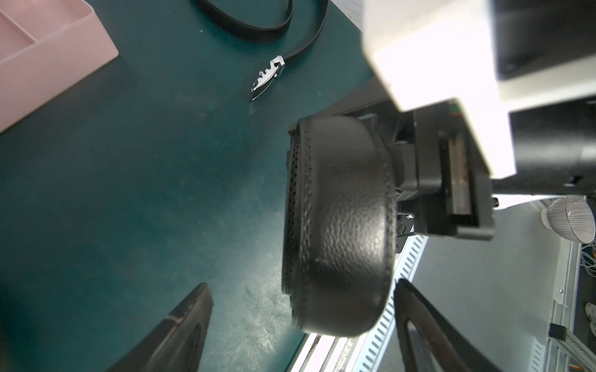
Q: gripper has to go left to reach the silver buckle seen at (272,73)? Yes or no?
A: Yes.
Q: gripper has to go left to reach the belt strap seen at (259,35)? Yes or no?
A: Yes.
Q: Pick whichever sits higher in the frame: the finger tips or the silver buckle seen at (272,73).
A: The silver buckle seen at (272,73).
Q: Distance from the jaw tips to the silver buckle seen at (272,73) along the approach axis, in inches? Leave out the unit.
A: 14
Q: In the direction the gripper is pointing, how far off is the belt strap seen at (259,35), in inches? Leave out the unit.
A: 15
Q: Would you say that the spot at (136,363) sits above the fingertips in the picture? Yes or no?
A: No.
